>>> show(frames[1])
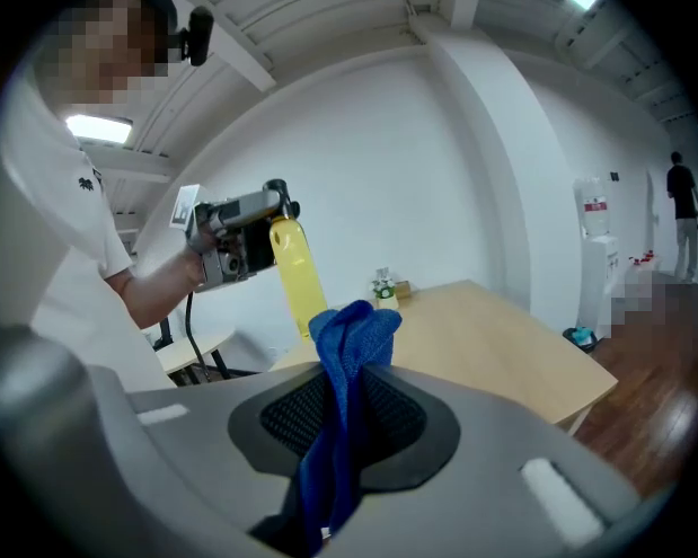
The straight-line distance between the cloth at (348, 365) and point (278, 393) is 5 centimetres.
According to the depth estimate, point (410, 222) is 103 centimetres from the camera.
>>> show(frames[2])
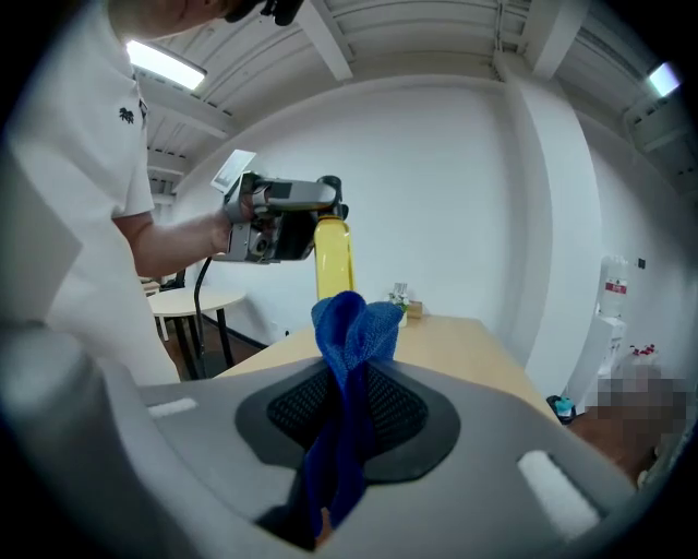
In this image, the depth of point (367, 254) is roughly 114 centimetres.
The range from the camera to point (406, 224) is 103 centimetres.
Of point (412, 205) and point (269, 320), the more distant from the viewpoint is point (269, 320).
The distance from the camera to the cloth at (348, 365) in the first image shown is 10 centimetres.
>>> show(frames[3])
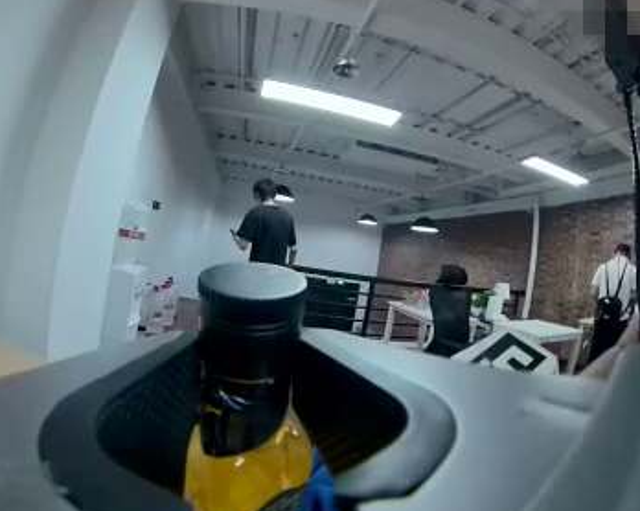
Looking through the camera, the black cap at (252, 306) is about 9 centimetres away.
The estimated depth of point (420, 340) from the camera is 370 centimetres.
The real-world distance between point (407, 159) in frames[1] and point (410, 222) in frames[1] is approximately 43 centimetres.
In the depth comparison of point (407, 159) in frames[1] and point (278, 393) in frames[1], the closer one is point (278, 393) in frames[1].
